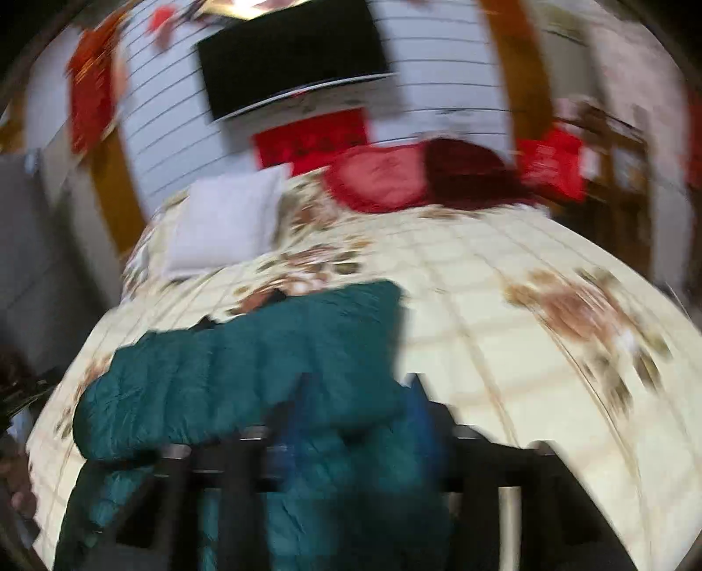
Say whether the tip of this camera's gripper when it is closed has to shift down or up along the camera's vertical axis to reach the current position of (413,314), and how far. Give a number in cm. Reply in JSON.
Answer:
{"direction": "up", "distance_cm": 3.3}

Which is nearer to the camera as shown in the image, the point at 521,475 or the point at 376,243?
the point at 521,475

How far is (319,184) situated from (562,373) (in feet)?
3.297

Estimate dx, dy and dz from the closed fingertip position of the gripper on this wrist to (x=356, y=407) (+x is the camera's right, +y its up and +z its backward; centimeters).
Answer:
(0.2, -3.8, -7.4)

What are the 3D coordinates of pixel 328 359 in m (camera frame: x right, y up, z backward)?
(-0.023, -0.044, -0.247)

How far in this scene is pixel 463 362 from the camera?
27.0 centimetres

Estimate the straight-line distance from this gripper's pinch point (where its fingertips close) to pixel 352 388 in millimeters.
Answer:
92

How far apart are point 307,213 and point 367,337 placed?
79.4 centimetres

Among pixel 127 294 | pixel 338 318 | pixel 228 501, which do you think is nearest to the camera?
pixel 228 501

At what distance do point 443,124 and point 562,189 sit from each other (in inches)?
21.98

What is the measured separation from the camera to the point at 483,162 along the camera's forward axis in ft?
3.020

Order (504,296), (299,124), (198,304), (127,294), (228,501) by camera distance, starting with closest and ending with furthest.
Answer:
(228,501), (504,296), (198,304), (127,294), (299,124)

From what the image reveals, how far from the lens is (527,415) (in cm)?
19.6

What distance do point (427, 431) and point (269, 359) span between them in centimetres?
21.3

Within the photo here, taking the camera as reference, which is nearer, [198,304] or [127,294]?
[198,304]

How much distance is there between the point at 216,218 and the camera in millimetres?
736

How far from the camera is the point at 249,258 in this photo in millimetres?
729

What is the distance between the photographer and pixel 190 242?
726mm

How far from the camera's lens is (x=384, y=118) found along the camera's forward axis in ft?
2.935

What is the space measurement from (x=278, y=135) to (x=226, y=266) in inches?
24.52

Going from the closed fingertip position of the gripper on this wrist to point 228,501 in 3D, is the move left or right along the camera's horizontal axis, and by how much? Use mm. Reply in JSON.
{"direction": "left", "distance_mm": 32}

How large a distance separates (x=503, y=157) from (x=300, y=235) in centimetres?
98.4

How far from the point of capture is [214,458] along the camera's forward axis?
6.6 centimetres

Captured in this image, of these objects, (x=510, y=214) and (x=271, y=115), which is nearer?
(x=510, y=214)

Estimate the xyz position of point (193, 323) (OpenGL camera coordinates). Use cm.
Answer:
(-32.7, -2.3, -48.5)

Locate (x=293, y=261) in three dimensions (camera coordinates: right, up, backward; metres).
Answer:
(-0.141, 0.120, -0.621)

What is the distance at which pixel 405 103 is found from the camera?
33.61 inches
